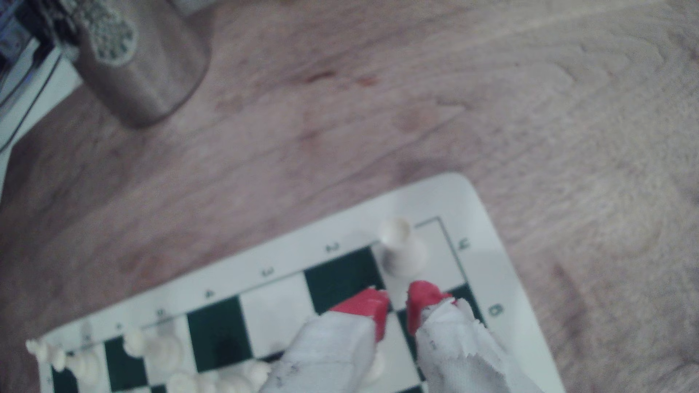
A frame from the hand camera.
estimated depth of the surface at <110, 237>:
28.1 cm
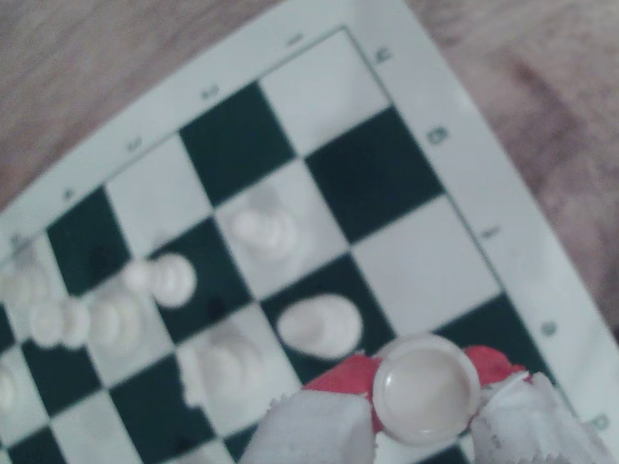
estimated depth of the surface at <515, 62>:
22.3 cm
